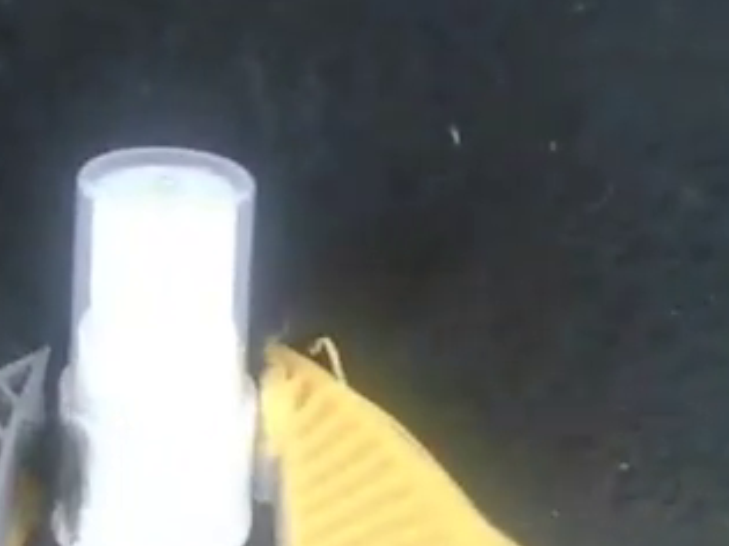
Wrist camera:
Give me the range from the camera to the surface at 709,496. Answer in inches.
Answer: Looks like 5.8 inches.
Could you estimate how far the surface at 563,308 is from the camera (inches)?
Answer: I'd say 5.2 inches.
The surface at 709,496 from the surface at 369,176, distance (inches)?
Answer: 2.6 inches
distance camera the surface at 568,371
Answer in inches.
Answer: The camera is 5.4 inches from the surface at 568,371.
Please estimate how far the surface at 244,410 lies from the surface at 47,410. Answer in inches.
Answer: Looks like 0.9 inches.
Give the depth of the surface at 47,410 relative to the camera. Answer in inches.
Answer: Roughly 4.6 inches.
